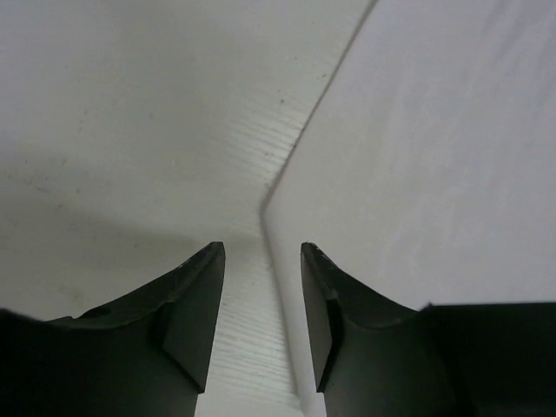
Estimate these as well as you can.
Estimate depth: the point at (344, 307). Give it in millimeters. About 76 millimeters.
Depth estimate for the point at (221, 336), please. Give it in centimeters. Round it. The camera is 19 centimeters from the point at (221, 336).
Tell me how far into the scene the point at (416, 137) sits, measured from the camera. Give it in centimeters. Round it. Maybe 21 centimeters.
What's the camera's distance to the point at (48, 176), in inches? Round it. 6 inches or so.
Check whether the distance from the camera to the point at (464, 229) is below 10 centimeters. No.
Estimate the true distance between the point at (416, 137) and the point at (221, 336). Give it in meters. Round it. About 0.16 meters.
